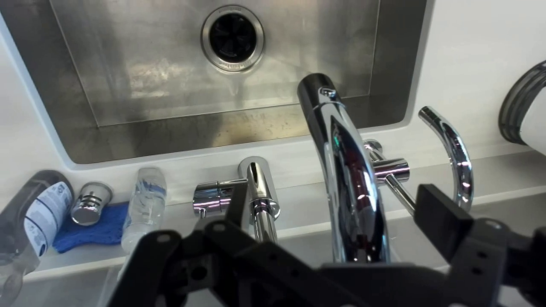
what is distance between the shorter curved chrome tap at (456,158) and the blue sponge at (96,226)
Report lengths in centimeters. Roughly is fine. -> 49 centimeters
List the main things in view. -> Sink, drain, chrome taps, clear bottles, blue sponge-like item, black gripper
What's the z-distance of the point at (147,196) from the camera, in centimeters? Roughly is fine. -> 46 centimeters
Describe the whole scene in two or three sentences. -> A stainless steel sink with a round drain is set into a white counter, seen from above. Chrome taps stand along its near edge, with clear bottles and a blue sponge-like item to the left. Black gripper parts show at the bottom of the view.
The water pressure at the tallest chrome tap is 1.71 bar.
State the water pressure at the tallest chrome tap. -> 1.71 bar
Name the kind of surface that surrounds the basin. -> A white counter
